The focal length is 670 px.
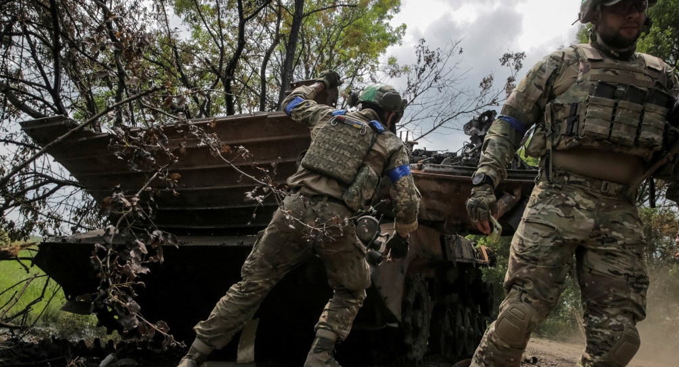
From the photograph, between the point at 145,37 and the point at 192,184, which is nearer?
the point at 145,37

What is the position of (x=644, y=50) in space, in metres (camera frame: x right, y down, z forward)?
(6.94, -3.02, 15.29)

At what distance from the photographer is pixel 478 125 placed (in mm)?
6591

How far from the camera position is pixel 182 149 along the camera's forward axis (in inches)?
169

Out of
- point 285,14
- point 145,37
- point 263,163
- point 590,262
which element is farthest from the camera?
point 285,14

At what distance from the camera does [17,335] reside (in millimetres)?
4787

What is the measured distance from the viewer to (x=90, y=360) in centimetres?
589

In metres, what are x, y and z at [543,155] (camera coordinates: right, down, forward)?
(1.06, -0.15, 3.47)

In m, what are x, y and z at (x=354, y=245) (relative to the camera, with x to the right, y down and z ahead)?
(0.10, 0.41, 4.33)

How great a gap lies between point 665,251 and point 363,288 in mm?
12547

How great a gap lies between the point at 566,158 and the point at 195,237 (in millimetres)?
3290

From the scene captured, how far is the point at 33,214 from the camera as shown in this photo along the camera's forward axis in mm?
6486

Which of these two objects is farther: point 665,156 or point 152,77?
point 152,77

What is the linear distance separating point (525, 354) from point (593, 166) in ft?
19.5

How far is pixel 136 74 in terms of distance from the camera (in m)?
4.04

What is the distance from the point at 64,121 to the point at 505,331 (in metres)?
3.66

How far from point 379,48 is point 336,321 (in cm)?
1118

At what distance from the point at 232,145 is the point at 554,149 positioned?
110 inches

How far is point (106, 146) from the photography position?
18.2ft

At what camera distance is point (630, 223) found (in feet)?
10.4

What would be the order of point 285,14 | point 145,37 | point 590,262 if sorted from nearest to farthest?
point 590,262 < point 145,37 < point 285,14

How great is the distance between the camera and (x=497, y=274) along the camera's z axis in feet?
56.3

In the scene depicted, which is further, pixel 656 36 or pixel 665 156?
pixel 656 36
